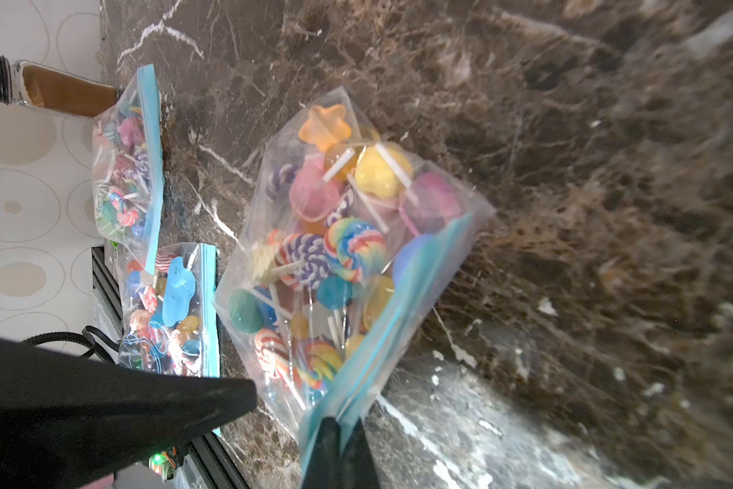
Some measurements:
> How far do I need to slide sideways to line up with the brown bottle?
A) 31.0 cm to the left
B) 31.0 cm to the right
A
> Estimate how much forward motion is left before the fingertips draw level with the brown bottle.
A) 51.3 cm
B) 29.2 cm
C) 16.7 cm
D) 9.5 cm
B
